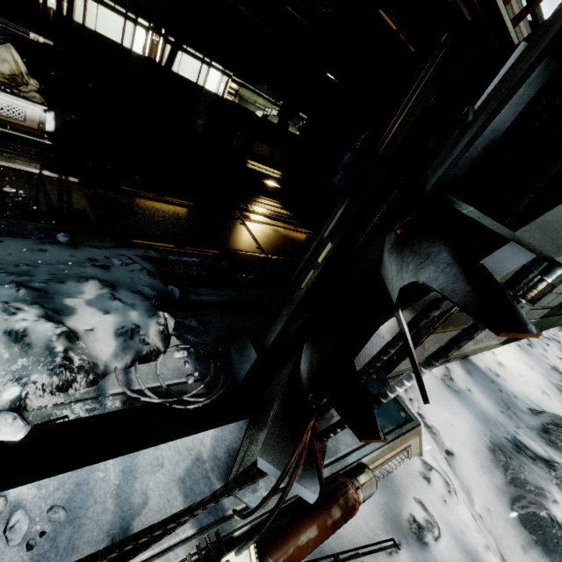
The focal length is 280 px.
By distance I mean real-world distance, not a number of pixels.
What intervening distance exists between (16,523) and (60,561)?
0.27 metres

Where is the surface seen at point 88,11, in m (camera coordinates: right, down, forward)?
(-4.09, -5.72, 5.97)

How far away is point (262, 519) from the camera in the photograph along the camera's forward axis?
180cm

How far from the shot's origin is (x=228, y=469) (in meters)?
1.92

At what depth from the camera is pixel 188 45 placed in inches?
278

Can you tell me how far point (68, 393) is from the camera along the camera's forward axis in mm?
1827

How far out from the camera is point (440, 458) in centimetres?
344

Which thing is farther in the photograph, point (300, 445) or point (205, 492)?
point (205, 492)

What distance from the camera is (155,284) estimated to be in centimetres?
341

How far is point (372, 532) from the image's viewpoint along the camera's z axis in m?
2.25

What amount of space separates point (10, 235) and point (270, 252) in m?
3.97

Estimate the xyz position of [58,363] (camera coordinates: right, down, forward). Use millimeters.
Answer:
(-1375, 512, 1735)

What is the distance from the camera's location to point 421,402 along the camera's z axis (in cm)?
393

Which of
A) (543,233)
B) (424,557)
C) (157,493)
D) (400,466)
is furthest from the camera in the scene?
(400,466)

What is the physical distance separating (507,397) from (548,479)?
179cm

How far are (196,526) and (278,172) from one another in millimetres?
9152

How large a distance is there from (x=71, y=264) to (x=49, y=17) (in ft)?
21.1

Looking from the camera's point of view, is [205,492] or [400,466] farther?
[400,466]

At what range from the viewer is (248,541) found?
3.82ft

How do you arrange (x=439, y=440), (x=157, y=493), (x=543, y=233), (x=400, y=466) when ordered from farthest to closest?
1. (x=439, y=440)
2. (x=400, y=466)
3. (x=157, y=493)
4. (x=543, y=233)

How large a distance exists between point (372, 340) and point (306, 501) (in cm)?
142

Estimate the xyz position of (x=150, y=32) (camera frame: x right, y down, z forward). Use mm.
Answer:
(-2989, -5707, 6441)

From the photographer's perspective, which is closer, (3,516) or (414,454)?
(3,516)
